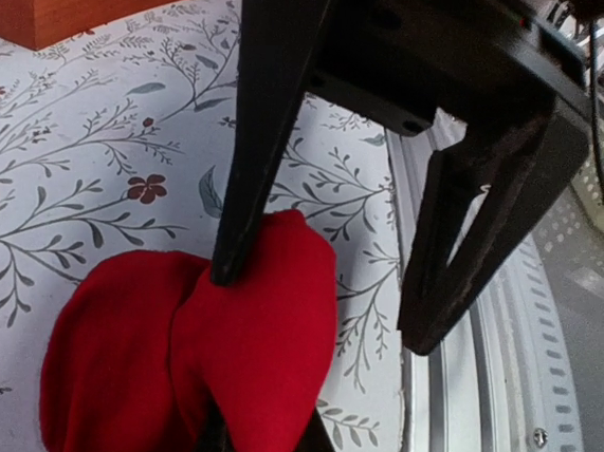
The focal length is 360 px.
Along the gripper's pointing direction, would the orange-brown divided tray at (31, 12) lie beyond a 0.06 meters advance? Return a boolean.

true

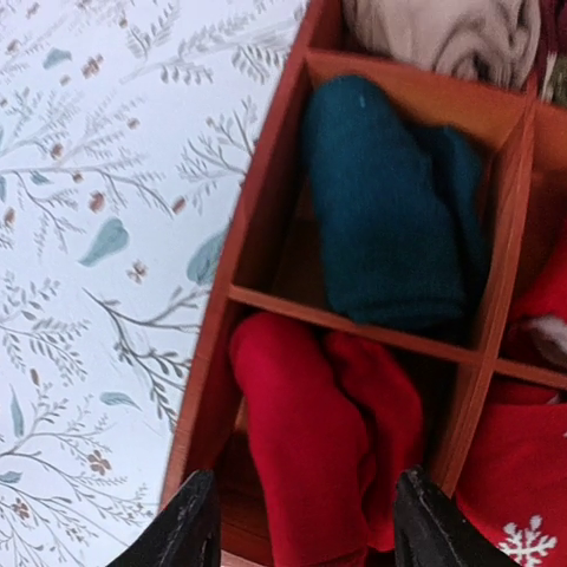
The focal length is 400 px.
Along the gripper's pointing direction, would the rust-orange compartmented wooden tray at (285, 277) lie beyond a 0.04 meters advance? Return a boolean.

true

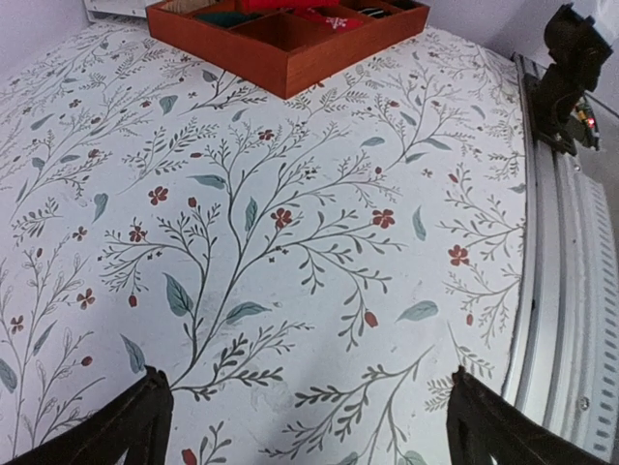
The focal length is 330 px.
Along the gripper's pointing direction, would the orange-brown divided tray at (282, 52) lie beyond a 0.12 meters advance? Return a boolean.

true

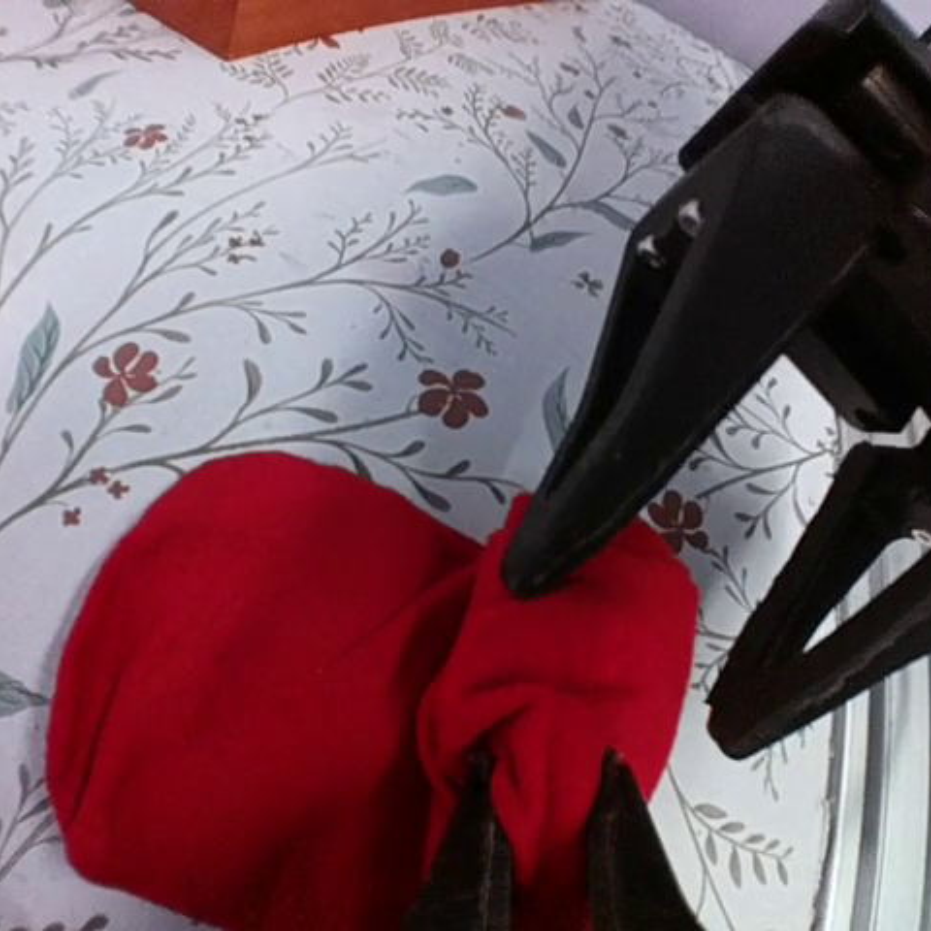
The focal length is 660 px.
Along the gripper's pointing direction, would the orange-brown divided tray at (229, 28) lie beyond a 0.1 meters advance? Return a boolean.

true

